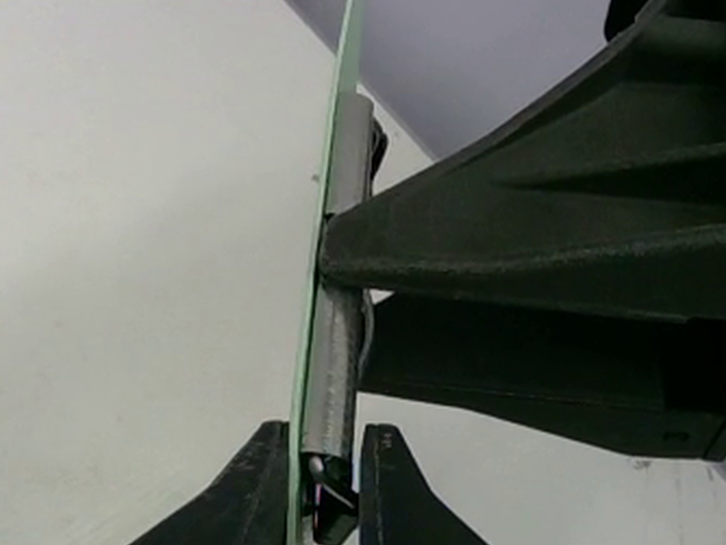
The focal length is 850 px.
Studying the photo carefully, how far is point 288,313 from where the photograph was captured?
56.3 cm

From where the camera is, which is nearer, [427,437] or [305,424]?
[305,424]

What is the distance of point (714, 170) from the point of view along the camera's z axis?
0.144m

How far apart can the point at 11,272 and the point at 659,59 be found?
430 millimetres

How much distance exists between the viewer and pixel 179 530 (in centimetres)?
9.3

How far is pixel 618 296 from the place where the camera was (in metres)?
0.138

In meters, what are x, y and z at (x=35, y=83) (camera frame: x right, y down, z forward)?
(-0.221, -0.127, 0.585)

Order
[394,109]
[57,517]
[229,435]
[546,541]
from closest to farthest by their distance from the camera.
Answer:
[57,517]
[229,435]
[546,541]
[394,109]

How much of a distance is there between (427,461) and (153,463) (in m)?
0.176

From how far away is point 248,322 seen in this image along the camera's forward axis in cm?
54.7

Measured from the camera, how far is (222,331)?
0.536 metres

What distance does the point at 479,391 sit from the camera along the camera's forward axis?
163 mm

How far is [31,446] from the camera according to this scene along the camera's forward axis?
0.451 meters

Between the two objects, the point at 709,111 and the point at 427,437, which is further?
the point at 427,437

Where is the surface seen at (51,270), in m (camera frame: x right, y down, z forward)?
(-0.188, -0.001, 0.513)

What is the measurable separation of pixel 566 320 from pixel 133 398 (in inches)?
14.42

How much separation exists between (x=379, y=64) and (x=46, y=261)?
36.1cm

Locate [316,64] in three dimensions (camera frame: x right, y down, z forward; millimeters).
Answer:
(-38, -168, 708)

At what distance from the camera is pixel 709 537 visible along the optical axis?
0.600 meters

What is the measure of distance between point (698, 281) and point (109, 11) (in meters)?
0.601

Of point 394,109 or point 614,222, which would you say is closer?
point 614,222

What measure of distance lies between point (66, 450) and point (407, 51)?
1.467 ft

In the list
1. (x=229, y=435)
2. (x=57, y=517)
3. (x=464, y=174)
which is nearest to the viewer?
(x=464, y=174)
